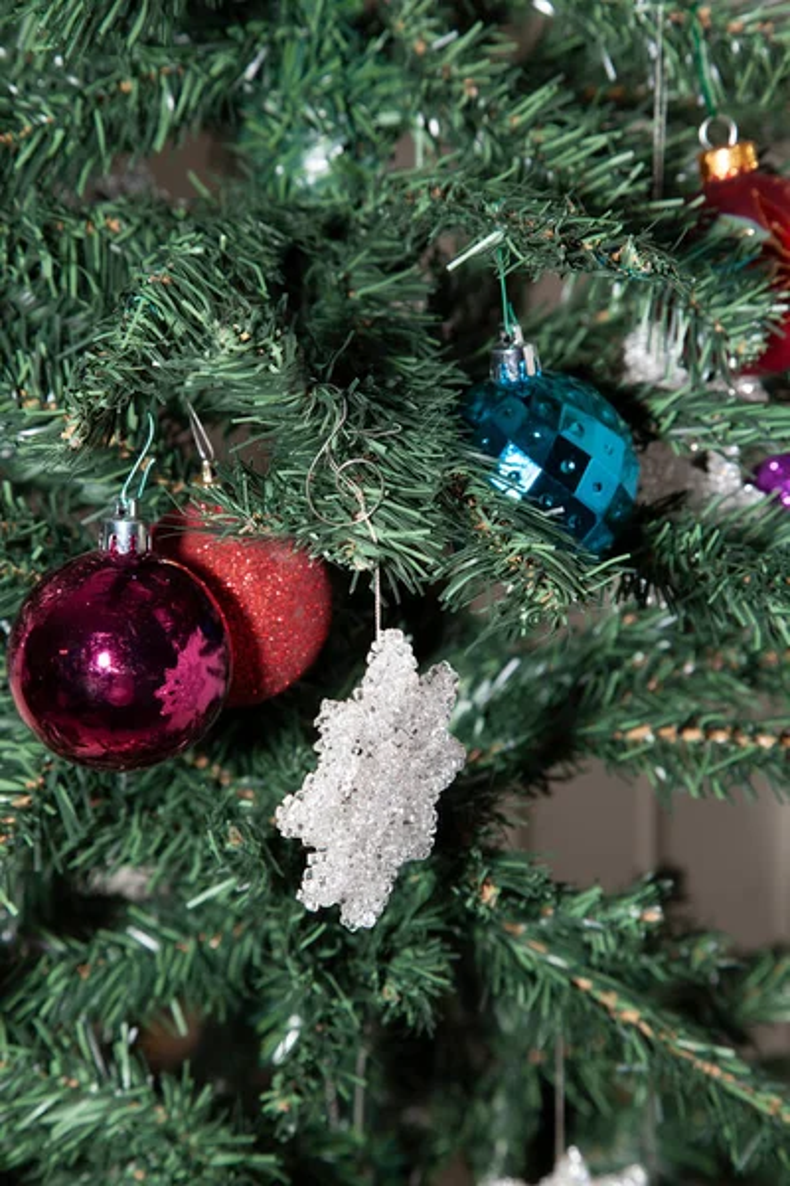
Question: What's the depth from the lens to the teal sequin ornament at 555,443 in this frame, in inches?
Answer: 21.9 inches

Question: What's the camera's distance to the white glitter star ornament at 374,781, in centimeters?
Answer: 53.9 centimeters

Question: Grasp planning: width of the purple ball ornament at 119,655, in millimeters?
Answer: 60 millimeters

